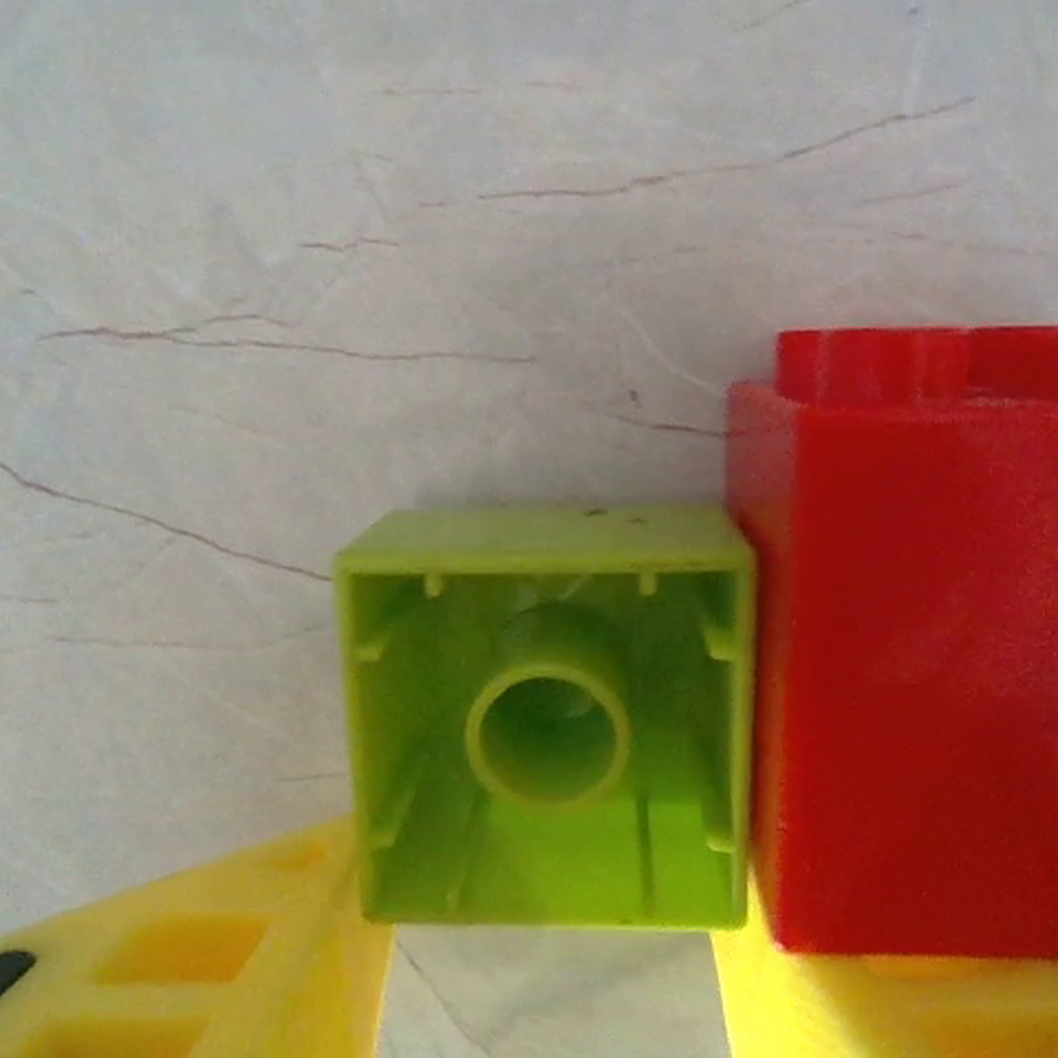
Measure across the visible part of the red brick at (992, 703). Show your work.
Real size ≈ 4.4 cm
Edge pixels: (992, 329), (992, 955)
Apparent size = 955 − 329 = 626 px
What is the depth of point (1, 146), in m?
0.082
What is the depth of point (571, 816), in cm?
7.7
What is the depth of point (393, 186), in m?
0.080
